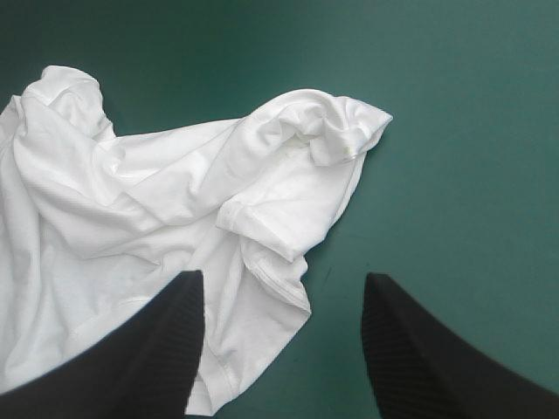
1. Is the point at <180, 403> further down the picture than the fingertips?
yes
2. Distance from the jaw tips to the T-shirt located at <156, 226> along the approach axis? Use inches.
11.4 inches
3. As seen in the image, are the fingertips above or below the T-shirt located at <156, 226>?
below
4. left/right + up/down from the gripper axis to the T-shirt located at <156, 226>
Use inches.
left 4.9 inches; down 4.5 inches
